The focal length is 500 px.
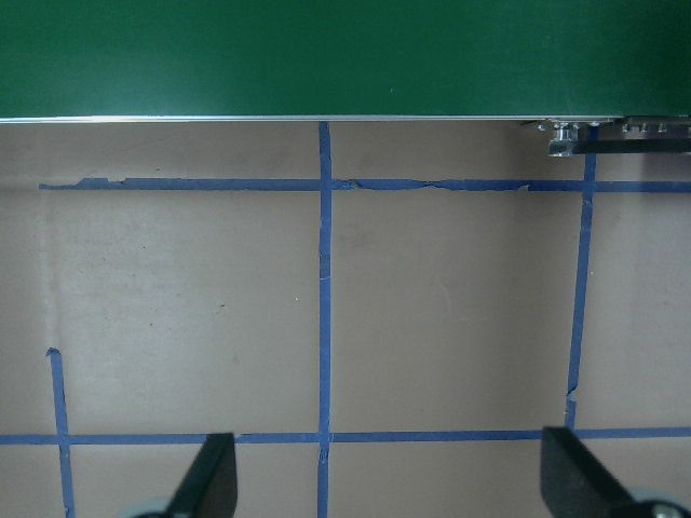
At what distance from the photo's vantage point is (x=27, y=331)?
18.17 inches

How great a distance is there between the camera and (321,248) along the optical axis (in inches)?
18.11

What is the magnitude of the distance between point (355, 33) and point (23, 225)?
0.334 meters

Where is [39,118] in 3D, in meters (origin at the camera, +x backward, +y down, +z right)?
(-0.362, -0.102, -0.223)

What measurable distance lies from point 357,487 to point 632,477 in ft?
0.917

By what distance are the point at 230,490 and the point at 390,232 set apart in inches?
13.41

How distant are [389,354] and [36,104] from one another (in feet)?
1.159

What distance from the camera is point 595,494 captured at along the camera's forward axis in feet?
0.368

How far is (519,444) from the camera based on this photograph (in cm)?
49.8

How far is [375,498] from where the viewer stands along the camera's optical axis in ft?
1.644

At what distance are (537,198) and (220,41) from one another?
30.0 cm

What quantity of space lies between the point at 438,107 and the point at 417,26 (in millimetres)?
59

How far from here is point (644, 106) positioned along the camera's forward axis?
37.3 centimetres

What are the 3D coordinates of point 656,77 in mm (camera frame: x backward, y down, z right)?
(-371, -135, 230)

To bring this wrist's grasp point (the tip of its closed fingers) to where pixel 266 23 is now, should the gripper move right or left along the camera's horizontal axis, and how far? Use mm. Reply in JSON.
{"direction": "left", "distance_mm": 70}

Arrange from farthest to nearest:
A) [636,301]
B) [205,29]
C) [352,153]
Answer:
1. [636,301]
2. [352,153]
3. [205,29]

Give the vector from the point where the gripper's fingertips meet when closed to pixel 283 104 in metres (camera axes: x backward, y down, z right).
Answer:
(-0.207, -0.171, -0.059)

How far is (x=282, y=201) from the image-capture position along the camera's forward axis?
45.2 centimetres

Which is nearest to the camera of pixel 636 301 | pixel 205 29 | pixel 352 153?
pixel 205 29

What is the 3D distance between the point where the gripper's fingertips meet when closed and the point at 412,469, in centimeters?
37.4

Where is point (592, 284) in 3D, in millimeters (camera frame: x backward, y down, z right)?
(-474, 24, 231)

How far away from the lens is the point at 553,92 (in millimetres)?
371

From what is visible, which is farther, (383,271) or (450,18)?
(383,271)

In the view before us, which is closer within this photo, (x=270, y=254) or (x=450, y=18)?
(x=450, y=18)

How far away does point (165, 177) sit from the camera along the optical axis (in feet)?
1.458

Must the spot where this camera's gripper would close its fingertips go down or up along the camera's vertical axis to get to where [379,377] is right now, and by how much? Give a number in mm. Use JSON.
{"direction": "down", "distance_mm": 56}

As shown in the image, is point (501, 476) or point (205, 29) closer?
point (205, 29)
